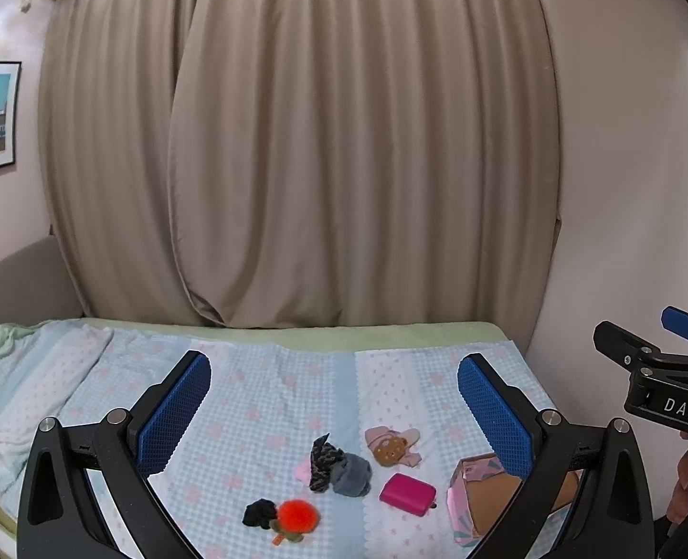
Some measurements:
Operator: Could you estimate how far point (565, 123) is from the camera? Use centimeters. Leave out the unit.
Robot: 66.3
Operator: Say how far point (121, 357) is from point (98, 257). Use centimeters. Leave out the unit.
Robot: 39.3
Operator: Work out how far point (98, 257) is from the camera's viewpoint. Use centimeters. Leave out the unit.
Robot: 83.3
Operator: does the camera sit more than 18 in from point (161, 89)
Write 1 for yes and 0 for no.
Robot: 1
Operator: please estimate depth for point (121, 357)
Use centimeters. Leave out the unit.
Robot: 83.8
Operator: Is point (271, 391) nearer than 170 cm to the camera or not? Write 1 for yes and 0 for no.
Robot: 1
